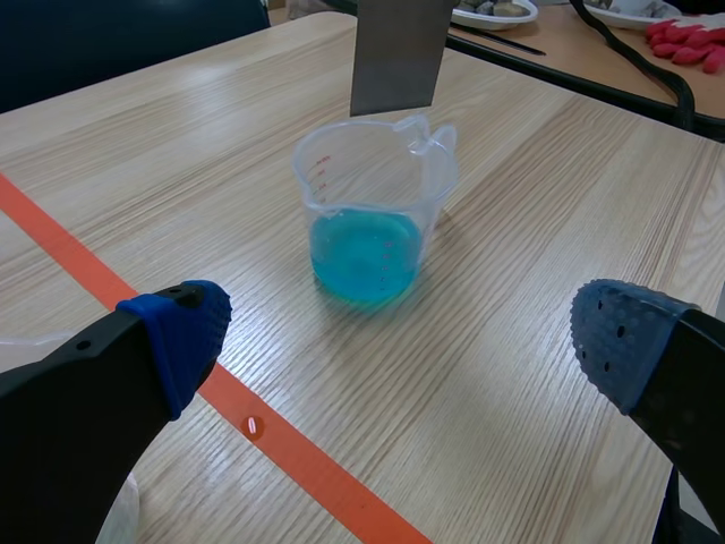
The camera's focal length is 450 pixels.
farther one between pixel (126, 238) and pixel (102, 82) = Pixel (102, 82)
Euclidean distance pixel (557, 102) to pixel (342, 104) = 255 mm
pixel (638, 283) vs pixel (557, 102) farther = Pixel (557, 102)
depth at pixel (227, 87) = 483 mm
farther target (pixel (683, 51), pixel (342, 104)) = Pixel (683, 51)
